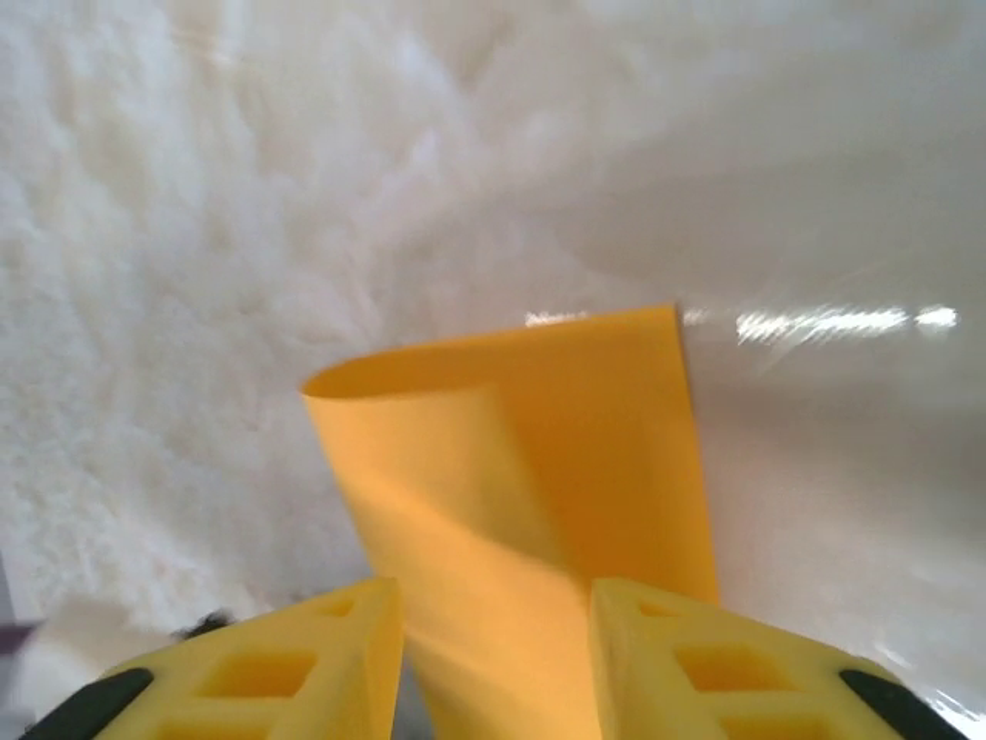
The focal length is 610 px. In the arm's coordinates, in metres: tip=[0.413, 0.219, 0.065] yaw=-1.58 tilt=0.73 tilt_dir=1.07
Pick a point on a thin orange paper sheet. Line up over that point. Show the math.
Thin orange paper sheet: at (556, 415)
Spot straight below the gripper: (626, 522)
Offset right in the picture ~ -0.016 m
Offset up in the picture ~ 0.021 m
Picture right, in the arm's axes = (cos(yaw), sin(yaw)) = (cos(-1.58), sin(-1.58)) = (-0.009, -1.000)
Picture up, in the arm's axes = (-sin(yaw), cos(yaw)) = (1.000, -0.009)
Move = offset right * picture right + offset up * picture up = -0.016 * (-0.009, -1.000) + 0.021 * (1.000, -0.009) = (0.021, 0.016) m
New position = tip + move = (0.413, 0.219) + (0.021, 0.016) = (0.434, 0.235) m
Distance to move = sqrt(0.021**2 + 0.016**2) = 0.026 m
Lined up before moving (within 0.02 m)? 0.026 >= 0.02, so no
